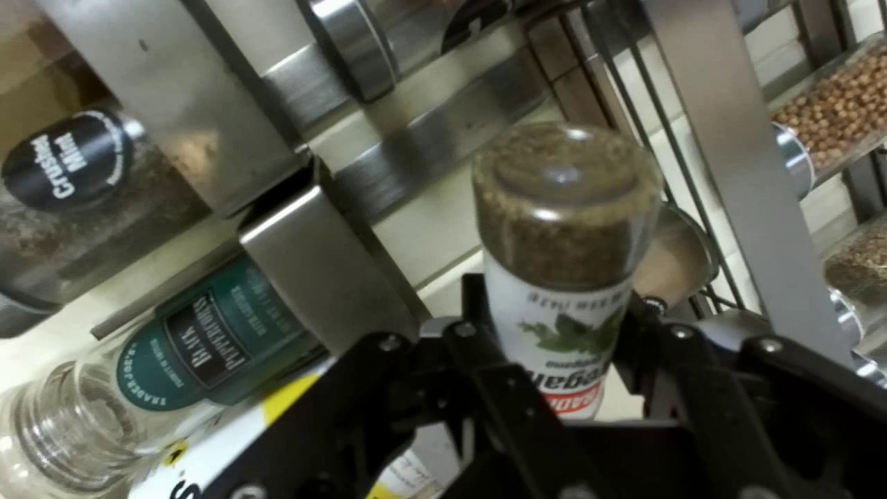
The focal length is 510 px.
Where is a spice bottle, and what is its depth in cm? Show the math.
Pixel: (121, 400)
Edges: (112, 336), (173, 440)
Apparent span = sqrt((173 - 112)**2 + (440 - 336)**2) = 121 px
Physical span ~ 4.1 cm
Distance = focal length * physical span / apparent span = 510 * 4.1 / 121 = 17.3 cm
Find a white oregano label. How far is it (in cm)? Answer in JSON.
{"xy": [556, 324], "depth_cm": 12.9}
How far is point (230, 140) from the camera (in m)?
0.12
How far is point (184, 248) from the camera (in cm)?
20.4
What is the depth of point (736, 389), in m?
0.10
